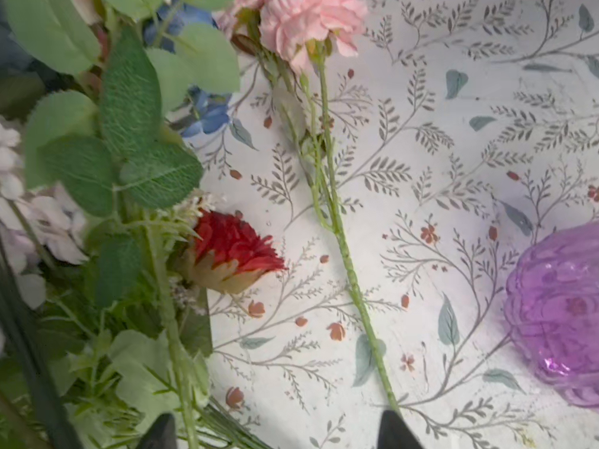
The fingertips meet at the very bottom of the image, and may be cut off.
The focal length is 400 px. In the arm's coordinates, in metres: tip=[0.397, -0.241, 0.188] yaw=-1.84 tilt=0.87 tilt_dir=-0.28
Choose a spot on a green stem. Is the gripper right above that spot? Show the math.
Green stem: pixel (180, 360)
Spot straight below the gripper: (267, 408)
Offset right in the image ≈ -0.039 m
Offset up in the image ≈ 0.021 m
Image right, in the arm's axes = (cos(yaw), sin(yaw)) = (cos(-1.84), sin(-1.84)) = (-0.266, -0.964)
Image up, in the arm's axes = (-sin(yaw), cos(yaw)) = (0.964, -0.266)
Move = offset right · image right + offset up · image up = -0.039 · (-0.266, -0.964) + 0.021 · (0.964, -0.266) = (0.031, 0.032) m
Target = tip + move = (0.397, -0.241) + (0.031, 0.032) = (0.428, -0.209) m
Distance to move = √(0.031² + 0.032²) = 0.045 m
Lined up (within 0.02 m)? 0.045 ≥ 0.02, so no
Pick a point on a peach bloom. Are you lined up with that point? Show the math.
Peach bloom: pixel (314, 7)
Spot straight below the gripper: (267, 408)
Offset right in the image ≈ 0.034 m
Offset up in the image ≈ 0.234 m
Image right, in the arm's axes = (cos(yaw), sin(yaw)) = (cos(-1.84), sin(-1.84)) = (-0.266, -0.964)
Image up, in the arm's axes = (-sin(yaw), cos(yaw)) = (0.964, -0.266)
Move = offset right · image right + offset up · image up = 0.034 · (-0.266, -0.964) + 0.234 · (0.964, -0.266) = (0.217, -0.095) m
Target = tip + move = (0.397, -0.241) + (0.217, -0.095) = (0.614, -0.336) m
Distance to move = √(0.217² + (-0.095)²) = 0.237 m
Lined up (within 0.02 m)? 0.237 ≥ 0.02, so no
